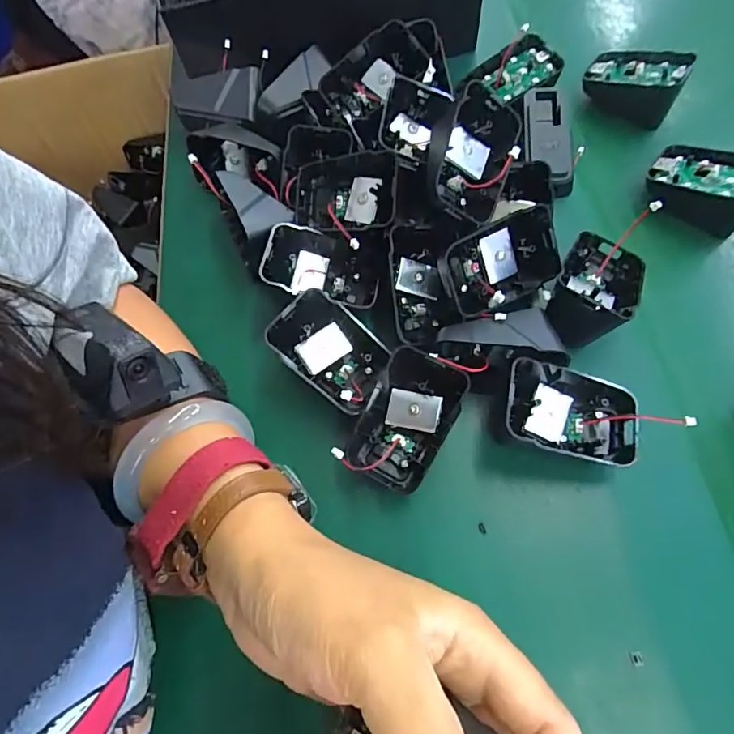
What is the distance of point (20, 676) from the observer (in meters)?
0.14

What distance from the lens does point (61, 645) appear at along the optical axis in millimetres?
153

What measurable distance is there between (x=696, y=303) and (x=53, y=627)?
366 millimetres

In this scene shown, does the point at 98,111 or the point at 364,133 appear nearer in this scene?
the point at 364,133

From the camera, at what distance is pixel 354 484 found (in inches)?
11.10

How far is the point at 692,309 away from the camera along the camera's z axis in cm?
31.4

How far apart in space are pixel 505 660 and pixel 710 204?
1.009 ft

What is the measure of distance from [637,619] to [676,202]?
0.26 meters

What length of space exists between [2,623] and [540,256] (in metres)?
0.28

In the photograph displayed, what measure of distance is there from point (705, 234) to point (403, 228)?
20.9cm

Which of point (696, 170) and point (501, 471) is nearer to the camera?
point (501, 471)

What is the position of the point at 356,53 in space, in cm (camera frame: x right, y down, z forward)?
(-0.7, -21.4, 34.0)

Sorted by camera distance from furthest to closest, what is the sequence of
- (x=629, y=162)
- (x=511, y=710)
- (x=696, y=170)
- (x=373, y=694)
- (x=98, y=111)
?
1. (x=98, y=111)
2. (x=629, y=162)
3. (x=696, y=170)
4. (x=511, y=710)
5. (x=373, y=694)

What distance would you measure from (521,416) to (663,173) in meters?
0.21

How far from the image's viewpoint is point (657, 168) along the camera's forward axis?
0.33m

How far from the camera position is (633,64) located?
1.211ft

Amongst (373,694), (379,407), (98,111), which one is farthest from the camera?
(98,111)

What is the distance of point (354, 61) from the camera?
343mm

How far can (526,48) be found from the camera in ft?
1.16

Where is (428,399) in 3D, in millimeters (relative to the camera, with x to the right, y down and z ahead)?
(33, 17, 268)

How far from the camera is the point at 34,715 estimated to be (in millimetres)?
143

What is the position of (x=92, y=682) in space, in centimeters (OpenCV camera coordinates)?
(-8.9, 10.2, 16.1)

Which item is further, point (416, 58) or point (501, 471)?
point (416, 58)
